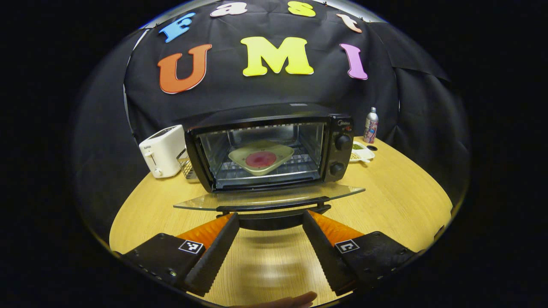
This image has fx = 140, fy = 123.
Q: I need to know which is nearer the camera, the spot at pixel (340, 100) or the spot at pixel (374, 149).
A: the spot at pixel (374, 149)
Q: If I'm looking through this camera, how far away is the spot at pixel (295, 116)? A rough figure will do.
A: 23 cm
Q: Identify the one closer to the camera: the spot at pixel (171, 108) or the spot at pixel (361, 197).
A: the spot at pixel (361, 197)
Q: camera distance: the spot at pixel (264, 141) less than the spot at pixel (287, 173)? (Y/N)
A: N
